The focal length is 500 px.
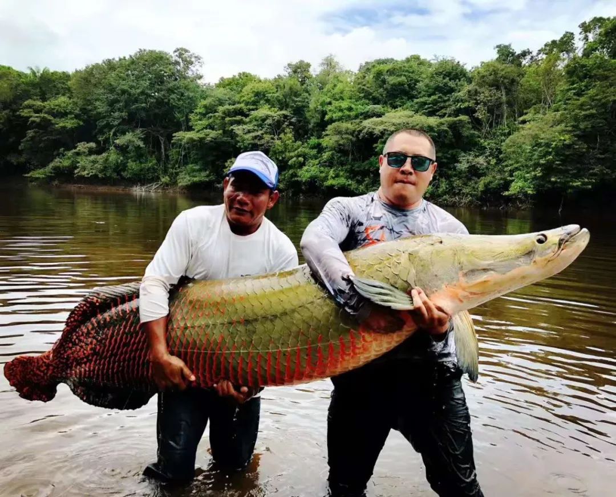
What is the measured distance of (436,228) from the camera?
266 cm

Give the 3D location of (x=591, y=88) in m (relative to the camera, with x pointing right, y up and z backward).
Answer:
(14.89, 8.42, -26.30)

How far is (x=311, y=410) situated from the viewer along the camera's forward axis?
4.25 metres

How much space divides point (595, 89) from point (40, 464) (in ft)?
95.3

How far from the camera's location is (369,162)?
117 feet

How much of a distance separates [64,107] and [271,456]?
5443 cm

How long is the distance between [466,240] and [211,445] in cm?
219

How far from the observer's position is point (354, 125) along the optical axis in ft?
115

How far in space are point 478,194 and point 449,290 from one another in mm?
31467

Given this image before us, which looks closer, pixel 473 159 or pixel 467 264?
pixel 467 264

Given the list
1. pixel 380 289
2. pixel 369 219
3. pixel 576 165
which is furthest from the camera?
pixel 576 165

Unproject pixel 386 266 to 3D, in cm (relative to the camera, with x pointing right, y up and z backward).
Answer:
(37, -8, -232)

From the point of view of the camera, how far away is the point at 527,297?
8305 mm

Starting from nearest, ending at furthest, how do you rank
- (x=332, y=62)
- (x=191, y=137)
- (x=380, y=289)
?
1. (x=380, y=289)
2. (x=191, y=137)
3. (x=332, y=62)

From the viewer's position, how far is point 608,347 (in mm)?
5973

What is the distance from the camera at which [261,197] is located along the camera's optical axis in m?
2.65

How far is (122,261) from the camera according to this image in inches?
389

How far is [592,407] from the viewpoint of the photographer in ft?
14.4

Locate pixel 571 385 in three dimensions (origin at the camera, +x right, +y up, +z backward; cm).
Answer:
(258, -134, -492)

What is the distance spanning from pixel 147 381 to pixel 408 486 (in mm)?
1800

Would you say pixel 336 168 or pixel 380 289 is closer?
pixel 380 289

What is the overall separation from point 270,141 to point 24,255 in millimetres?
30832

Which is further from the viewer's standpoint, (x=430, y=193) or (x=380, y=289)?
(x=430, y=193)
